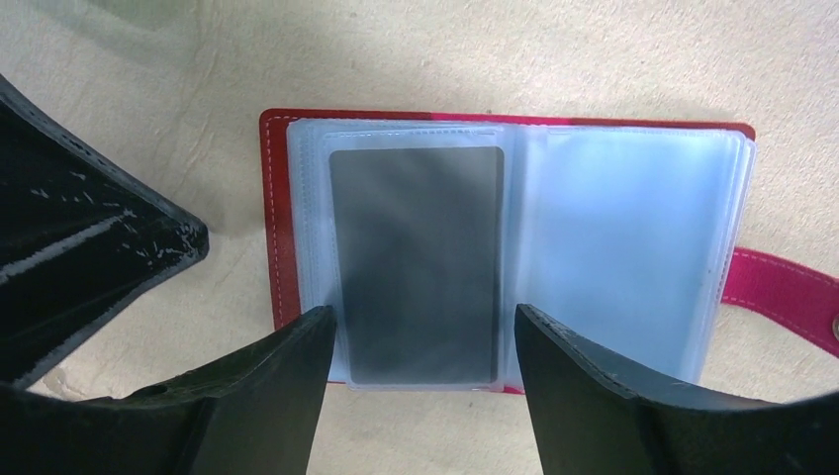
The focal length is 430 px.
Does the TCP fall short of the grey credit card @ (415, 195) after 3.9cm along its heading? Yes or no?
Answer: no
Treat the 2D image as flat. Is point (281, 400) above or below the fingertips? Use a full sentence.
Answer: Point (281, 400) appears below the fingertips in the 2D image.
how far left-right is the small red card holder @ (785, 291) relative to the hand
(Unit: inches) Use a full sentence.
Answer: Laterally, the small red card holder @ (785, 291) lies away from the gripper tips by 5.2in to the right.
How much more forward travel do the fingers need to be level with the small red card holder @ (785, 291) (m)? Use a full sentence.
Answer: Along the tool axis, the small red card holder @ (785, 291) sits beyond the tool tip by 0.009m.
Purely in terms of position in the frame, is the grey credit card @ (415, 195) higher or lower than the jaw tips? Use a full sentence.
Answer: In the frame, the grey credit card @ (415, 195) appears higher than the jaw tips.
